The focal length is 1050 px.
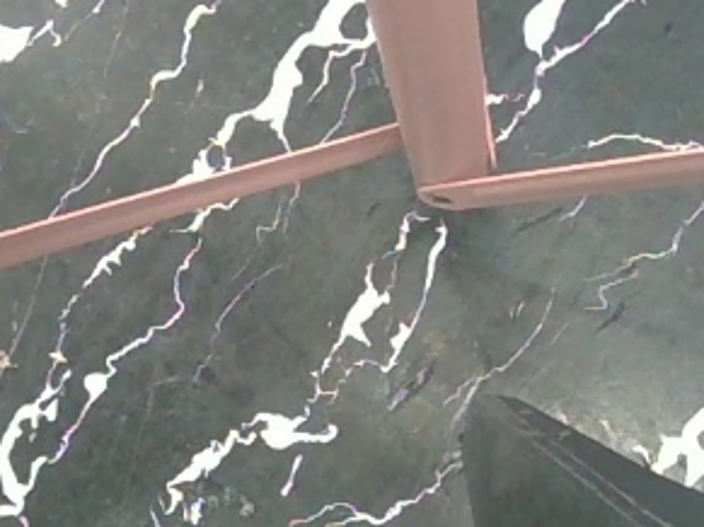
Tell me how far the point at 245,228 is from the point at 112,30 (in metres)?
0.08

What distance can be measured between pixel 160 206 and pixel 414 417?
9.7cm

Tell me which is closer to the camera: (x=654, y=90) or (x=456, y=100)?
(x=456, y=100)

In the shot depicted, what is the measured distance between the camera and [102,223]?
310 mm

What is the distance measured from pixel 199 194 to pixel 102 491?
91 mm

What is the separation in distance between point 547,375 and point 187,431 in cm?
9.8

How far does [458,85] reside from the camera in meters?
0.22

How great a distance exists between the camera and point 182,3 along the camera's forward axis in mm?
331

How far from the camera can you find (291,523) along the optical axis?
278 mm

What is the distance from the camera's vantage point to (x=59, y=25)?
33.7 cm

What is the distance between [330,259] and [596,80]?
0.288 ft

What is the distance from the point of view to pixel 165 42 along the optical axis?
1.076 ft

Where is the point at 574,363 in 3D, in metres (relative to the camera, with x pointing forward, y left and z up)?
(0.280, -0.055, -0.026)

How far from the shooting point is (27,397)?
30.0 centimetres

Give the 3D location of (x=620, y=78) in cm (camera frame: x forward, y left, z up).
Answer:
(30.2, -7.1, 5.0)

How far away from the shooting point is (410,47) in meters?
0.20

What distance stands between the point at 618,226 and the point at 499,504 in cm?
16.6

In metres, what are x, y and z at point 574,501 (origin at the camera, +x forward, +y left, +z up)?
(0.111, -0.022, -0.024)

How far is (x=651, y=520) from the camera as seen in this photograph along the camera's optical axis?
9.9 centimetres
